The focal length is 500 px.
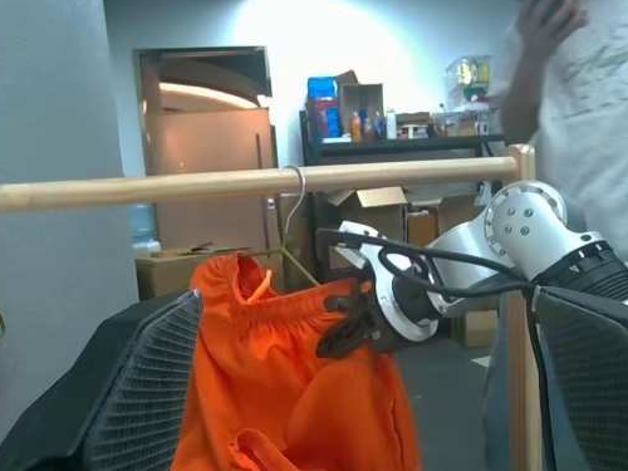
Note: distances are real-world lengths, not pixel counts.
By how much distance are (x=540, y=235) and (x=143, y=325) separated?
1.031ft

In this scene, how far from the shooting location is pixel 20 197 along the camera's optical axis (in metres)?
0.379

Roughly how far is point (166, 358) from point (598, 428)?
7.4 cm

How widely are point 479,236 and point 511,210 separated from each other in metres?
0.031

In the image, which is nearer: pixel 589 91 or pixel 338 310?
pixel 338 310

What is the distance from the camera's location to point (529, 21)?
795 millimetres

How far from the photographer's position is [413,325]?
358 millimetres

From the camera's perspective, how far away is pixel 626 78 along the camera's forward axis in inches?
31.33

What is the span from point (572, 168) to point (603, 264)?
599 millimetres

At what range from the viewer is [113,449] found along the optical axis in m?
0.064

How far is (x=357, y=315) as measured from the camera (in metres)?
0.394

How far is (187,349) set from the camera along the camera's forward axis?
3.76 inches

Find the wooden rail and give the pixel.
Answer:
[215,186]

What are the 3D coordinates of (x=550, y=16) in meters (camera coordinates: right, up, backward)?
(0.370, 0.342, -0.774)

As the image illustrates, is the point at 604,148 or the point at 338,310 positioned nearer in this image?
the point at 338,310

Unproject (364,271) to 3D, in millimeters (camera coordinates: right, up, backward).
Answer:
(39, -28, -381)

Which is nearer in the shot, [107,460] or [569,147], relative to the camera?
[107,460]

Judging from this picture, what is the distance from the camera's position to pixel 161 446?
0.079 meters
